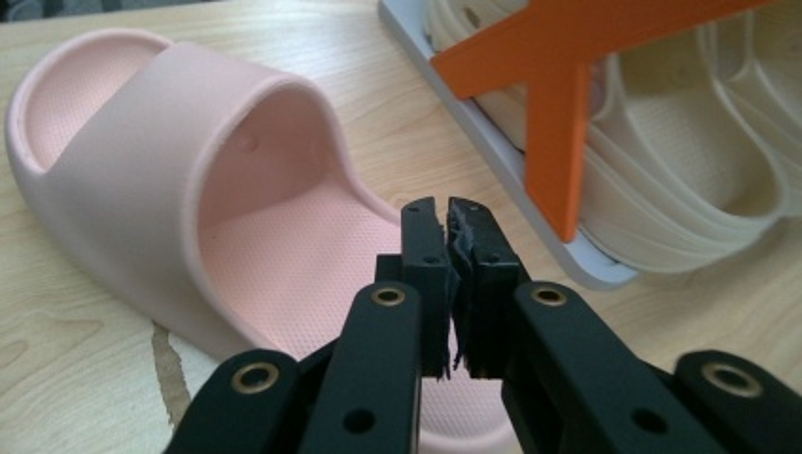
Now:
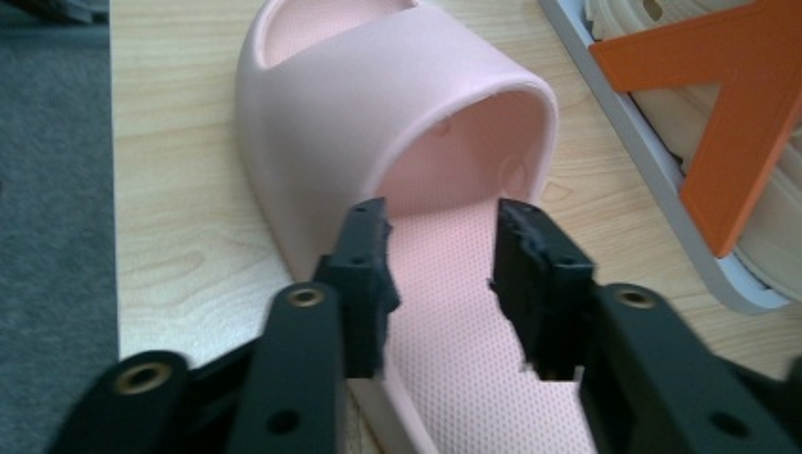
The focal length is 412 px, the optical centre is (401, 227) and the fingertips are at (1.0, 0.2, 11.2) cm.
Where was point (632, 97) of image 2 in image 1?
[476, 102]
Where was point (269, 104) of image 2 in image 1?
[64, 202]
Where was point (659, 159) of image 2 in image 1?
[503, 156]
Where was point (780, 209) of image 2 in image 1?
[602, 186]
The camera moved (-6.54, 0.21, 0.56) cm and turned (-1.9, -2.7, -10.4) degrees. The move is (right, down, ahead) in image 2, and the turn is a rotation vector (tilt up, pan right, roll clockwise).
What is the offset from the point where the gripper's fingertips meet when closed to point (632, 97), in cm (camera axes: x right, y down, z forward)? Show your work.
Same point in image 1: (476, 102)
Lens distortion: small
Without the rotation = (476, 102) rotated by (1.9, 2.7, 10.4) degrees = (520, 103)
Parallax in x = 520 − 632 = -112 px
Pixels from centre = 520 − 401 = 119 px
Depth = (focal length × move right − pixels from centre × move ahead) / parallax = (412 × (-6.54) − 119 × 0.56) / (-112) = (-2694.48 − 66.64) / (-112) = -2761.12 / (-112) = 24.7 cm
Right of the camera ≈ 14.1 cm
Down from the camera ≈ -7.8 cm
Offset = (right, down, depth) − fingertips = (14.1, -7.8, 24.7) − (1.0, 0.2, 11.2) = (13.1, -8.0, 13.5) cm
Would closing now pinch that exact spot? no
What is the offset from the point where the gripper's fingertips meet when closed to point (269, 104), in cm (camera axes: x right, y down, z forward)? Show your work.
Same point in image 1: (64, 202)
Lens distortion: small
Without the rotation = (64, 202) rotated by (1.9, 2.7, 10.4) degrees = (104, 133)
Parallax in x = 104 − 269 = -165 px
Pixels from centre = 104 − 401 = -297 px
Depth = (focal length × move right − pixels from centre × move ahead) / parallax = (412 × (-6.54) − (-297) × 0.56) / (-165) = (-2694.48 − (-166.32)) / (-165) = -2528.16 / (-165) = 15.3 cm
Right of the camera = (x − centre x) × depth / focal length = (269 − 401) × 15.3 / 412 = -4.9 cm
Down from the camera = (y − centre y) × depth / focal length = (104 − 227) × 15.3 / 412 = -4.6 cm
Offset = (right, down, depth) − fingertips = (-4.9, -4.6, 15.3) − (1.0, 0.2, 11.2) = (-5.9, -4.8, 4.1) cm
Would closing now pinch that exact spot? no
